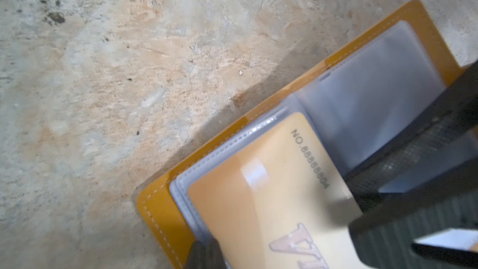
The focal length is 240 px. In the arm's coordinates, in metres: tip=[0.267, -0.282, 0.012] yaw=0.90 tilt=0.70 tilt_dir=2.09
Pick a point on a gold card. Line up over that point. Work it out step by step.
Gold card: pixel (274, 214)
Spot straight below the gripper: (196, 247)
Gap right in the image ≈ 0.026 m
Gap up in the image ≈ 0.014 m
Image right, in the arm's axes = (cos(yaw), sin(yaw)) = (cos(0.90), sin(0.90)) = (0.622, 0.783)
Image up, in the arm's axes = (-sin(yaw), cos(yaw)) = (-0.783, 0.622)
Move = gap right × image right + gap up × image up = 0.026 × (0.622, 0.783) + 0.014 × (-0.783, 0.622) = (0.005, 0.029) m
Target = tip + move = (0.267, -0.282) + (0.005, 0.029) = (0.272, -0.253) m
Length of the move = √(0.005² + 0.029²) = 0.029 m
Lined up before moving (within 0.02 m)? 0.029 ≥ 0.02, so no
